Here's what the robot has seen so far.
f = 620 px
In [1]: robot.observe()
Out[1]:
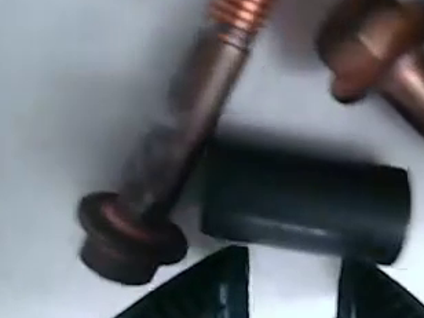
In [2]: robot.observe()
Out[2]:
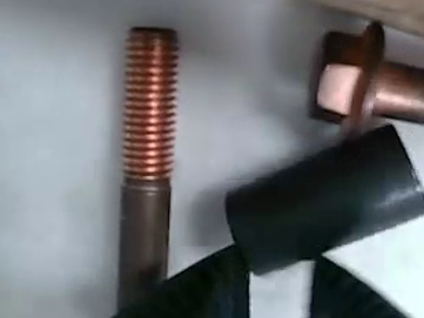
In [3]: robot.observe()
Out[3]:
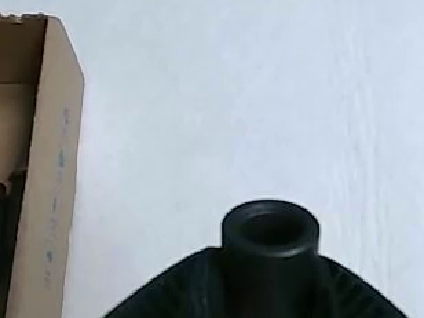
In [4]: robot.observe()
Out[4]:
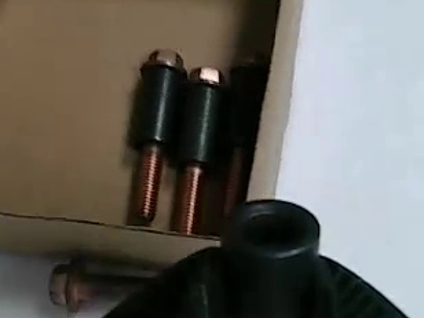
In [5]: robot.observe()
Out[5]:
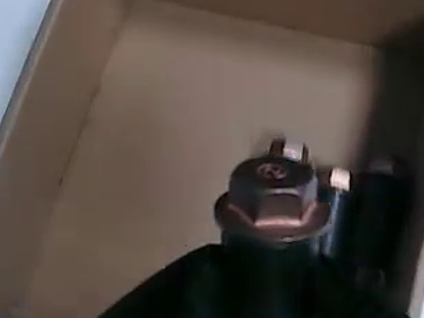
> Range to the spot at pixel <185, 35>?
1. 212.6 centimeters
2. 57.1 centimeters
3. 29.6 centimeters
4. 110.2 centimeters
3.
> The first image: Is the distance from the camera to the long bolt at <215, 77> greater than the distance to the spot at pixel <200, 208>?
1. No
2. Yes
1.
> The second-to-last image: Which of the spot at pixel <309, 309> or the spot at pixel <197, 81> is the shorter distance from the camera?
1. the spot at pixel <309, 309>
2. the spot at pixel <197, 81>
1.
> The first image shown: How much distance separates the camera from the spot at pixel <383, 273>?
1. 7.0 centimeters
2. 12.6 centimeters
2.
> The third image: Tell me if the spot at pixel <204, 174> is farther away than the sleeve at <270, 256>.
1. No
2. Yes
2.
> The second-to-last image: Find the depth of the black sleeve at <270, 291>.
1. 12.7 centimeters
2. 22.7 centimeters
1.
